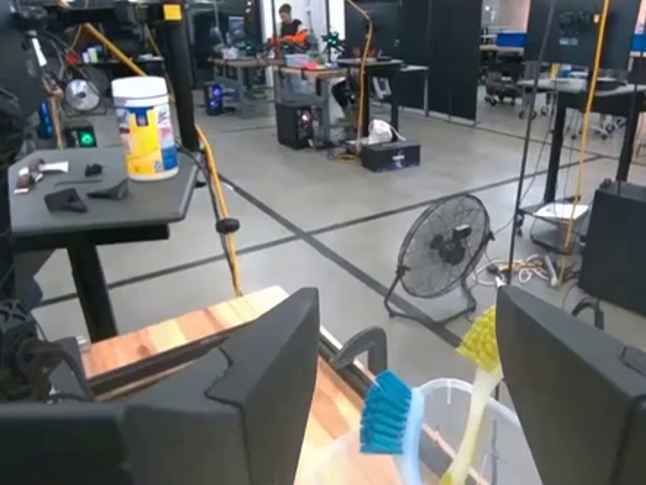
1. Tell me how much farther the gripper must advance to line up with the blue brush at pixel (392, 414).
Roughly 21.0 cm
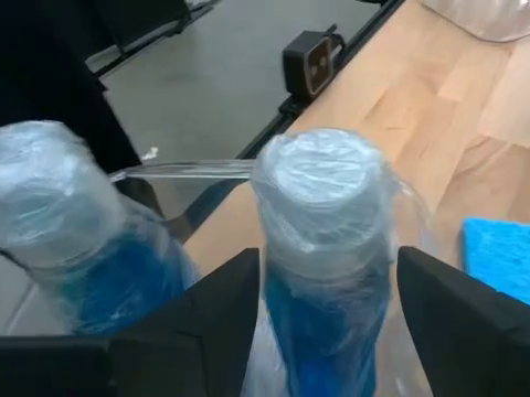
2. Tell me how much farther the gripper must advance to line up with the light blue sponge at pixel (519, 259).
Roughly 9.7 cm
